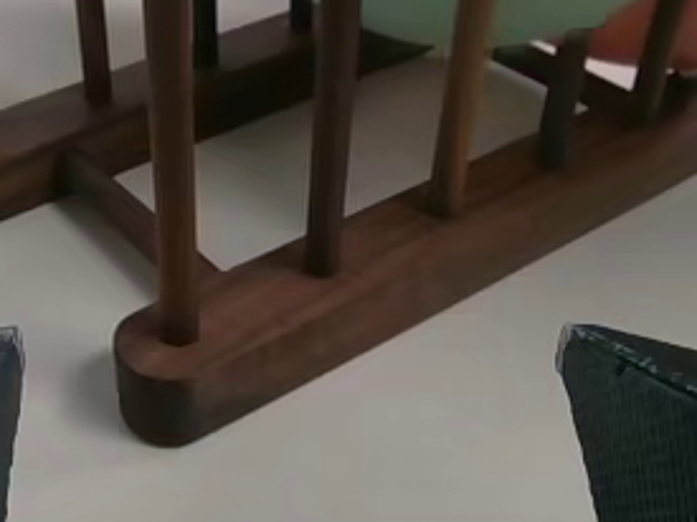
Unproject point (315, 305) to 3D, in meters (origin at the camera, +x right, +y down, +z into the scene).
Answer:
(-0.007, 0.009, 0.209)

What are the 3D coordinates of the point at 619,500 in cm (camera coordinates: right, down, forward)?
(2.5, 2.2, 9.6)

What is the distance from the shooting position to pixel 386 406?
21.0cm

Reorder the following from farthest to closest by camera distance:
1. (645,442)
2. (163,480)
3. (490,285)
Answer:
1. (490,285)
2. (163,480)
3. (645,442)

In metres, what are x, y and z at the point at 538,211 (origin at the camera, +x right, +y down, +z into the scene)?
(0.044, -0.012, 0.247)

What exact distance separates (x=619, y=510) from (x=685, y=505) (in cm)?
1.4

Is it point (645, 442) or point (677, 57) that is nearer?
point (645, 442)

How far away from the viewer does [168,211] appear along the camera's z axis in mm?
177

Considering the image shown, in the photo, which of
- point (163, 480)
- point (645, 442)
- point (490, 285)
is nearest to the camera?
point (645, 442)

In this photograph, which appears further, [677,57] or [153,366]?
[677,57]

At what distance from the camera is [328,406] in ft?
0.684

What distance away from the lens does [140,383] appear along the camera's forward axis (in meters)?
0.189

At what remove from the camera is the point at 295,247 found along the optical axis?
0.733 feet

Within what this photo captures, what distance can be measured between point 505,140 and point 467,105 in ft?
0.250

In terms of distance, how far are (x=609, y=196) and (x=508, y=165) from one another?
2.8 centimetres

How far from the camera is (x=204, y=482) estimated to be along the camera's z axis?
18.9 centimetres

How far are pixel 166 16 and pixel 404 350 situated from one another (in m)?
0.099

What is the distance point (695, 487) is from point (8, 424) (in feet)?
0.200

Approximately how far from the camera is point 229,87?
29.0cm

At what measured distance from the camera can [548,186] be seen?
0.253m

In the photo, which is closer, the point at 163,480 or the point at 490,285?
the point at 163,480

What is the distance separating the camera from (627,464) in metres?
0.094

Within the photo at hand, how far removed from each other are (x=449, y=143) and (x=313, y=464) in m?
0.078
